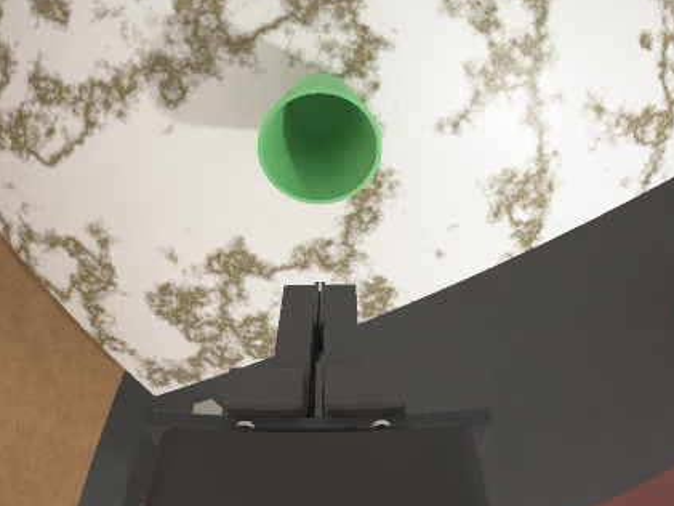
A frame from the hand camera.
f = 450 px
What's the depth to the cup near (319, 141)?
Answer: About 0.359 metres
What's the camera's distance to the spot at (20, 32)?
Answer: About 0.305 metres
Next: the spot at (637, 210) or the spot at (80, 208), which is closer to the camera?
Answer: The spot at (80, 208)
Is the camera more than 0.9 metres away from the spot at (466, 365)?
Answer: Yes
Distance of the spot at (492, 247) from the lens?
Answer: About 0.446 metres
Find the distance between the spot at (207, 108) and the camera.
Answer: About 0.358 metres
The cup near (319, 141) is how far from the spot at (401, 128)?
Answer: About 0.072 metres
